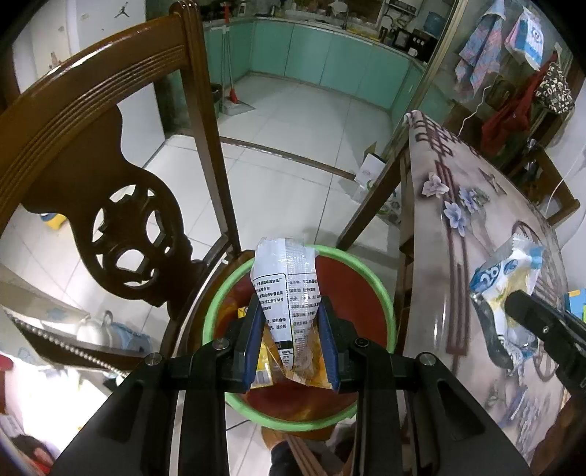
Q: distance between the carved wooden chair near x=121, y=205 and the point at x=249, y=158, in cm? Answer in JSON. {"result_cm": 119.7}
From where the camera stands, is the carved wooden chair near x=121, y=205 or the point at x=192, y=232 closer? Answer in JSON. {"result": "carved wooden chair near x=121, y=205"}
Compared with the point at x=182, y=78, is the point at x=195, y=358 farther from the camera? Answer in JSON. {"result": false}
Compare the depth of the point at x=411, y=345 and the point at x=134, y=117. Which is farther? Answer in JSON. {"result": "point at x=134, y=117"}
Please report the distance between the lens and the point at x=248, y=273. I need it in cm. Answer in JSON. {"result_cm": 29.4}
Tell me the distance from the viewpoint to the point at x=249, y=158. I need it in cm. Answer in JSON. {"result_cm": 130.5}
Any idea how far the point at x=192, y=232 is from the point at x=248, y=273, in cm? Answer in JSON. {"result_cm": 85.5}
Not the pixel distance, the real one: how far is the point at x=134, y=117 from the point at x=195, y=358, in cm? Answer in JSON. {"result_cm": 141.7}
